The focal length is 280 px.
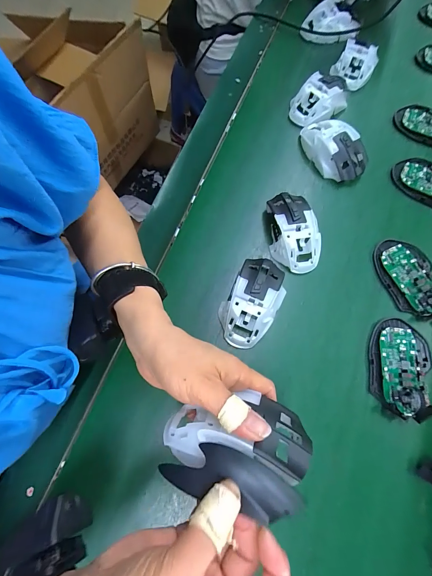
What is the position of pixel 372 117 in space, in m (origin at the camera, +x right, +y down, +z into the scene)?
(0.262, -0.284, 0.466)

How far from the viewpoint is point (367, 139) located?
0.446m

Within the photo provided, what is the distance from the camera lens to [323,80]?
441 millimetres

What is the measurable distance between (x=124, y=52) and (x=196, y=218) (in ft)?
2.290

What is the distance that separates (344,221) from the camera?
1.342ft

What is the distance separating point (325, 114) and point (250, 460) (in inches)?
19.44

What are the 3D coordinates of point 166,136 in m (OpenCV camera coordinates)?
(-0.201, -0.618, 1.144)

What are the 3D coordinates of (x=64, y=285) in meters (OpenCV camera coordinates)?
(-0.125, -0.002, 0.233)

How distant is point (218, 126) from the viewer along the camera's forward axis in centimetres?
43.9

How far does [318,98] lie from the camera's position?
43.4cm

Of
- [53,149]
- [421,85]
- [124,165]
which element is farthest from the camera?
[124,165]

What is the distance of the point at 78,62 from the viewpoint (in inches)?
40.87

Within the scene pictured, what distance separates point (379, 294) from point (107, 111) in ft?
3.080

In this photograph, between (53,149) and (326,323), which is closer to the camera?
(53,149)

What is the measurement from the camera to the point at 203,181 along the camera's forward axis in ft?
1.404

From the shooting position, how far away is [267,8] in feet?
1.878

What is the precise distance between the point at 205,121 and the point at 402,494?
554 mm

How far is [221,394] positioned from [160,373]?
0.048 metres

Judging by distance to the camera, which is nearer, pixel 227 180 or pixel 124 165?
pixel 227 180

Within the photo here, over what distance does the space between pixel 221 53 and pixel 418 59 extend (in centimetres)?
44.9

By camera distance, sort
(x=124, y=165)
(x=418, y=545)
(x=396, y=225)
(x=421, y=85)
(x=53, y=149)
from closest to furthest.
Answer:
(x=53, y=149), (x=418, y=545), (x=396, y=225), (x=421, y=85), (x=124, y=165)

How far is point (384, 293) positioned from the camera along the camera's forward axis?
36.8cm

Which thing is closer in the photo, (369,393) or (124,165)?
(369,393)
